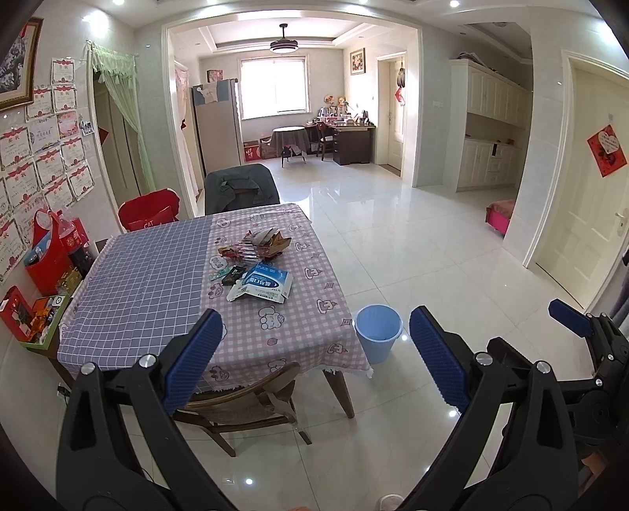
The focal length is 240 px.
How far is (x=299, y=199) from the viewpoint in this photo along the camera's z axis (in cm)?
311.4

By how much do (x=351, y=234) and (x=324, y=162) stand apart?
2.784 meters

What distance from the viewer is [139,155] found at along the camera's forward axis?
79.46 inches

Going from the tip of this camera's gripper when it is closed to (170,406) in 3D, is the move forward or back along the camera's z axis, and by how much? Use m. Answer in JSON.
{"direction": "back", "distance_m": 0.068}

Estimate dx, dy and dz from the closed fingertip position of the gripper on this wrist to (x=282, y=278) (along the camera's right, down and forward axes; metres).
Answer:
(-0.095, 0.070, 0.564)

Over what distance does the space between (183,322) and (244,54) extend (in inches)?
222.28

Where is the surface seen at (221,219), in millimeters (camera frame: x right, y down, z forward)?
(-452, -111, 1100)

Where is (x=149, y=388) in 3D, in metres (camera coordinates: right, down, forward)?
(-0.055, 0.048, 0.055)

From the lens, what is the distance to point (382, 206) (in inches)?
112.66

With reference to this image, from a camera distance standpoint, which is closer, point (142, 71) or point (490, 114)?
point (142, 71)

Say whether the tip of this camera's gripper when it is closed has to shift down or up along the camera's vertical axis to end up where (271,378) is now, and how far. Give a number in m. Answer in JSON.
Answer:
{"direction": "down", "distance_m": 0.234}

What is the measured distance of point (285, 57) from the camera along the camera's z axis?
429.0cm

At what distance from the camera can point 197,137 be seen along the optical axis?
3550 millimetres

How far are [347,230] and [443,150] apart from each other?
91.02 inches

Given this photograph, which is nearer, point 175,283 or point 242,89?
point 175,283

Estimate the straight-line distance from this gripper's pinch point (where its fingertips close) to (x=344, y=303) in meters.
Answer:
0.539

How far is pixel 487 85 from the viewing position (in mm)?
2418

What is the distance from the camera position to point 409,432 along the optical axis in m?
0.817

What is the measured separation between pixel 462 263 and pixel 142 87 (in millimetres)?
3715

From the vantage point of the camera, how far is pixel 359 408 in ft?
3.192

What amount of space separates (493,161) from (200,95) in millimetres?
5147

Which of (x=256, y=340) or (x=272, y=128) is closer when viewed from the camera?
(x=256, y=340)

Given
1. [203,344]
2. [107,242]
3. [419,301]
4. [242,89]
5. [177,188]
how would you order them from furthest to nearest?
1. [242,89]
2. [177,188]
3. [419,301]
4. [107,242]
5. [203,344]

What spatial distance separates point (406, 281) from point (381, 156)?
338.2 cm

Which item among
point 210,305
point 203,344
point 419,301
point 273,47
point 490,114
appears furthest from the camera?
point 273,47

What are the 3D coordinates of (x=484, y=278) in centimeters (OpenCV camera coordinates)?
(142.7, 29.8, 166.6)

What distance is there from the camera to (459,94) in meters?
2.604
